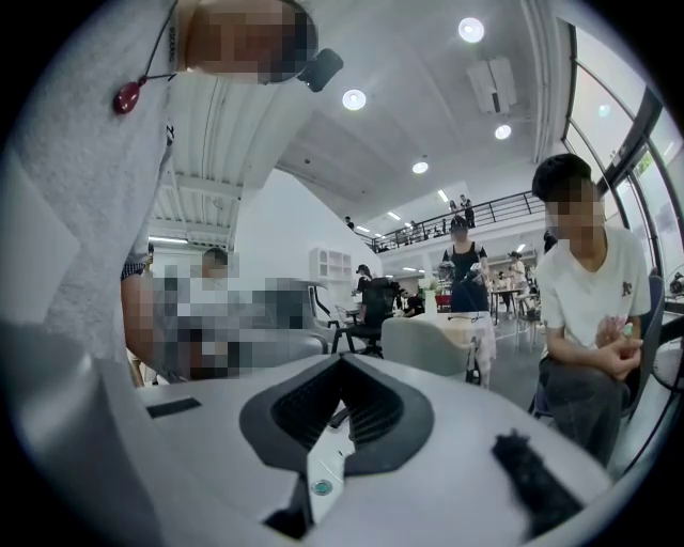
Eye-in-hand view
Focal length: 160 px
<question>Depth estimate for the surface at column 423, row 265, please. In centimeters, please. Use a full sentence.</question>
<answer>Measured from the camera, the surface at column 423, row 265 is 559.0 cm away.</answer>
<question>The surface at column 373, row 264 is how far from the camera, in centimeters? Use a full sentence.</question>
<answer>The estimated depth of the surface at column 373, row 264 from the camera is 471.5 cm.</answer>
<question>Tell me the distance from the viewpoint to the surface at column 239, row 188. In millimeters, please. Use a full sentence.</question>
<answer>The z-distance from the camera to the surface at column 239, row 188 is 2016 mm.</answer>
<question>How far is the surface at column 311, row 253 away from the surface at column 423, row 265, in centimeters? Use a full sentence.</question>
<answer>The distance from the surface at column 311, row 253 to the surface at column 423, row 265 is 429.9 cm.</answer>
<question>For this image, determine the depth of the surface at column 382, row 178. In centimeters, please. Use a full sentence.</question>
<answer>From where the picture was taken, the surface at column 382, row 178 is about 578.1 cm away.</answer>
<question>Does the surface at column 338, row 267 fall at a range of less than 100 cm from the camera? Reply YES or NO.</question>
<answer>NO</answer>
